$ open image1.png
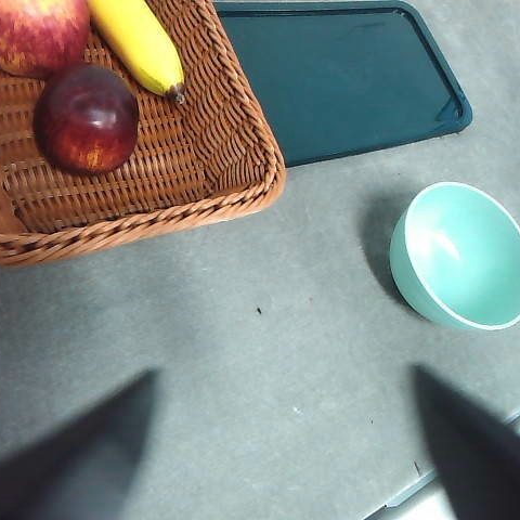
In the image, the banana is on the left.
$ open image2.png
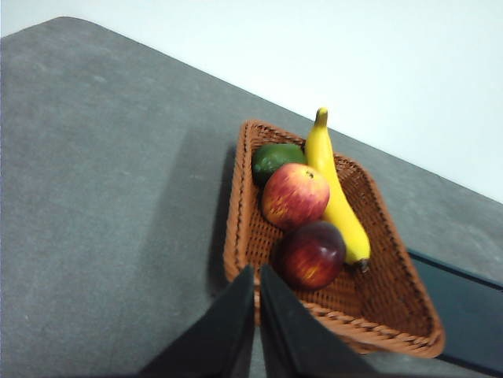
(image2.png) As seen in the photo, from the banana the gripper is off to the left.
